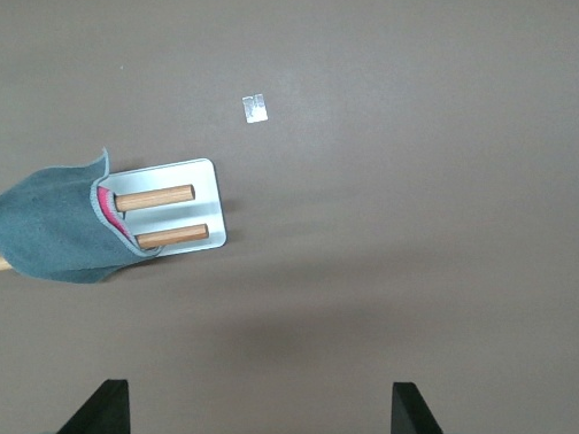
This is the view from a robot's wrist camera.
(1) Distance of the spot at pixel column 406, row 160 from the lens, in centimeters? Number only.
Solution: 52.8
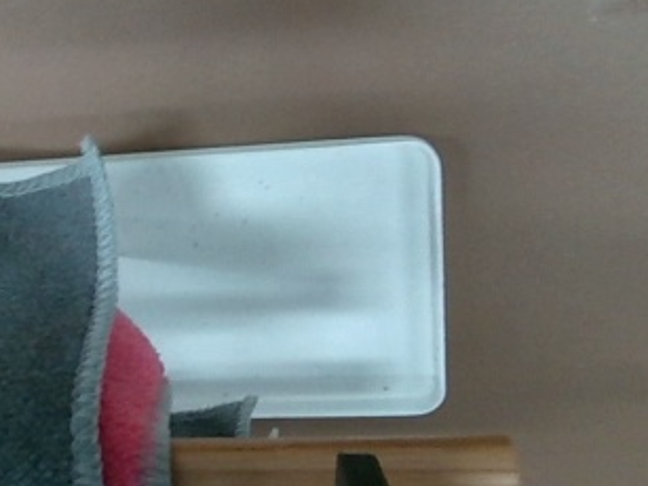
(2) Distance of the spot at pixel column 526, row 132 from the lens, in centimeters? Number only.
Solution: 28.3
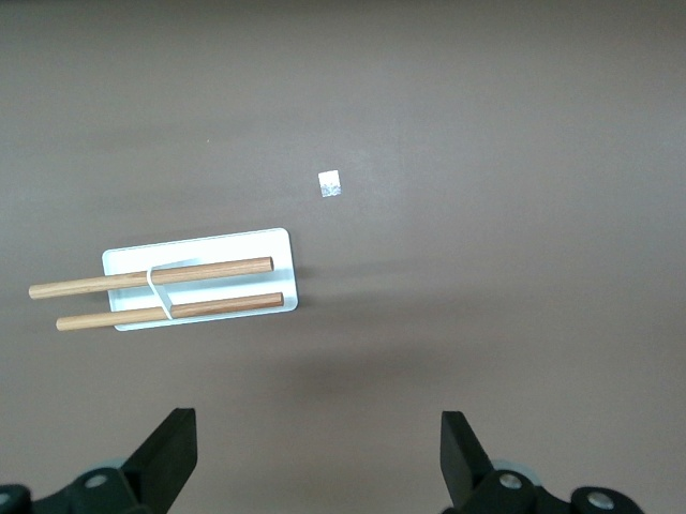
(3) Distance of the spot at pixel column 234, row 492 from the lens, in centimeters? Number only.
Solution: 55.9
